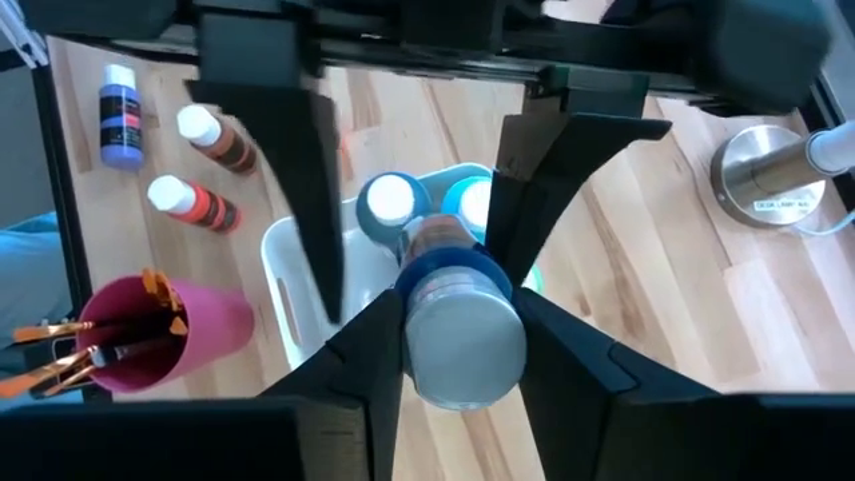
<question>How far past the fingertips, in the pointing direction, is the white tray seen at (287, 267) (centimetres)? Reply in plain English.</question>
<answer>Projected onto the approach axis, the distance from the fingertips to the white tray seen at (287, 267) comes to 24.6 centimetres.</answer>
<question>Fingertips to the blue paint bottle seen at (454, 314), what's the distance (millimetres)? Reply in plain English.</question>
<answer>The distance separating the blue paint bottle seen at (454, 314) from the fingertips is 22 millimetres.</answer>
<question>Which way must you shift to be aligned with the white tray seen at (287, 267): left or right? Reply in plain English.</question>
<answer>With the gripper as reference, the white tray seen at (287, 267) sits to the left.</answer>
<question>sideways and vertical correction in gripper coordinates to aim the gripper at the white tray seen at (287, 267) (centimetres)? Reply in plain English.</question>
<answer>The alignment correction needed for the white tray seen at (287, 267) in gripper coordinates is 13.0 centimetres to the left and 10.2 centimetres down.</answer>
